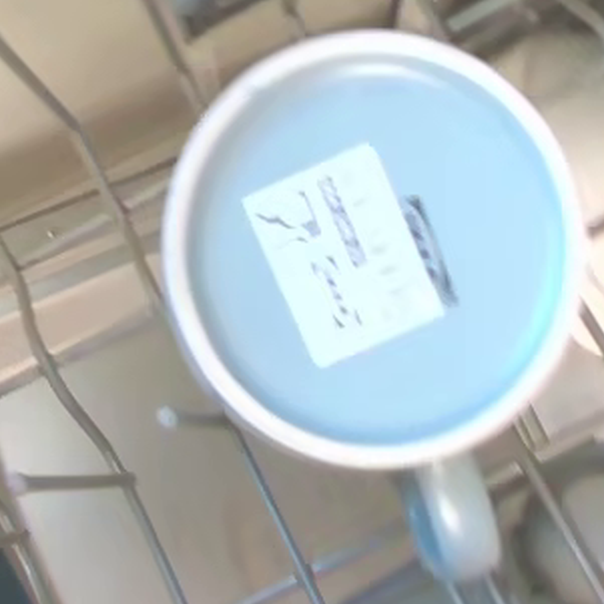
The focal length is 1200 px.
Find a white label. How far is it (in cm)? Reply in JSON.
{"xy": [330, 225], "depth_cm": 21.4}
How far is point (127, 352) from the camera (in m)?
0.601
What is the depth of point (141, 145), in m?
0.681
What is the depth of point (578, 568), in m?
0.300
